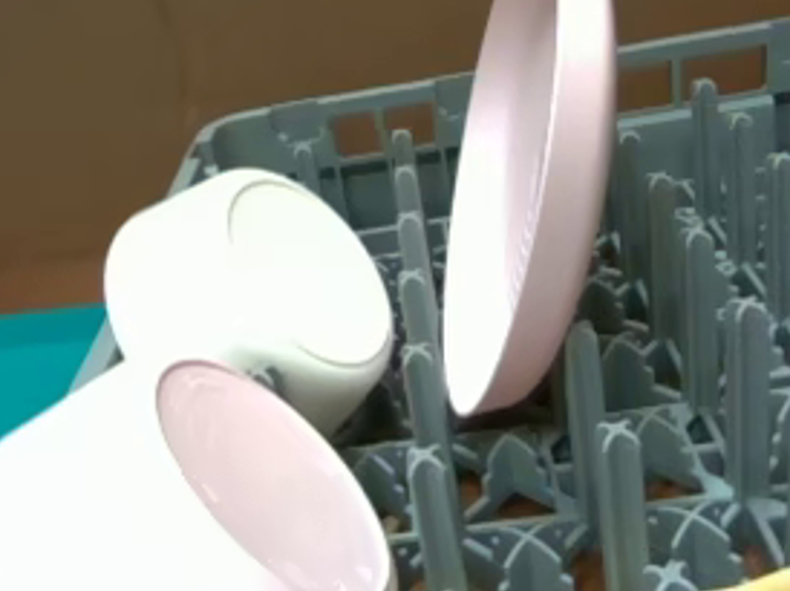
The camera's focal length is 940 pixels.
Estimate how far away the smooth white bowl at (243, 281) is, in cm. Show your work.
Physical size ≈ 11.0 cm
Opposite edges: (118, 234), (390, 338)
Size in pixels = √((390 - 118)² + (338 - 234)²) = 291 px
Distance = focal length · physical size / size in pixels = 940 · 11.0 / 291 = 35.5 cm
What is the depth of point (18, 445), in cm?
23.6
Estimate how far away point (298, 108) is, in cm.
54.0
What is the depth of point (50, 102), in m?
0.621
